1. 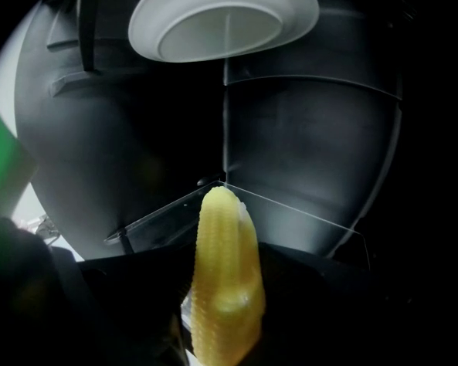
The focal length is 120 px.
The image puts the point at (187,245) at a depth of 3 in.
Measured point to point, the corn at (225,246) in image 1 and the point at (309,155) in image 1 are 6 in apart.
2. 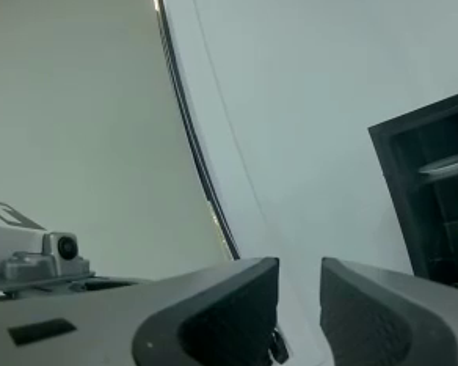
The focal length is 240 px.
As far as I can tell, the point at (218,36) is 31 in from the camera.
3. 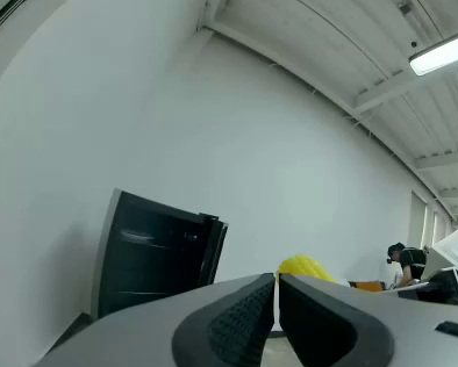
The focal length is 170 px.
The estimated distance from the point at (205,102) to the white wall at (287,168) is 37 in.
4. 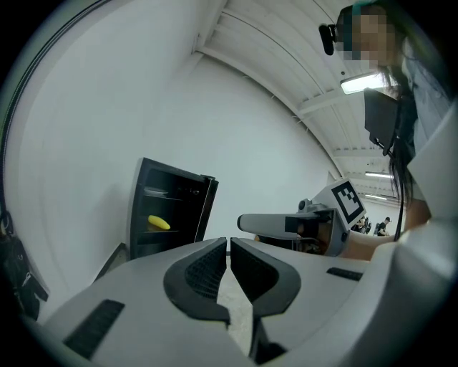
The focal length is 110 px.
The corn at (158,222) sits 23 in from the camera.
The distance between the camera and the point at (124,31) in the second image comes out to 38 in.
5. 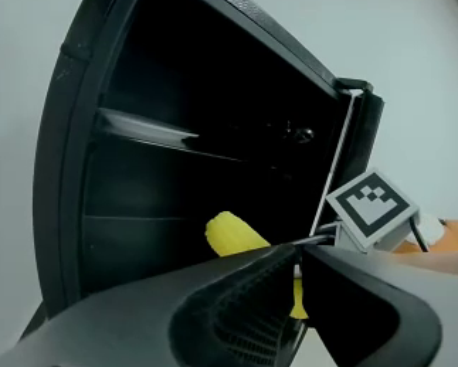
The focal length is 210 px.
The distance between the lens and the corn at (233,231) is 10 in.
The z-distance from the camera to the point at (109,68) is 6 in.
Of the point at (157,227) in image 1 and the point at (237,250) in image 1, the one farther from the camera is the point at (157,227) in image 1.
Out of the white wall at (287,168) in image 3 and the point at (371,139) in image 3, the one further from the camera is the point at (371,139) in image 3.
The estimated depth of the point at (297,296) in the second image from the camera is 31 in.
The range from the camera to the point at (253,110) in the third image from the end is 62 in.
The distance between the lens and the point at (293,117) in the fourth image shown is 69 in.
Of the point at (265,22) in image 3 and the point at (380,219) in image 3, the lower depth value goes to the point at (265,22) in image 3.
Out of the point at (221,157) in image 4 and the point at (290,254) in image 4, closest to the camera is the point at (290,254) in image 4.
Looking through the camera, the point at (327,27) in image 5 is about 31 in away.
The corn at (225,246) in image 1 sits 3 in from the camera.
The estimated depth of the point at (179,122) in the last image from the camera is 15 in.
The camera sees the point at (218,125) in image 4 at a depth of 48 in.
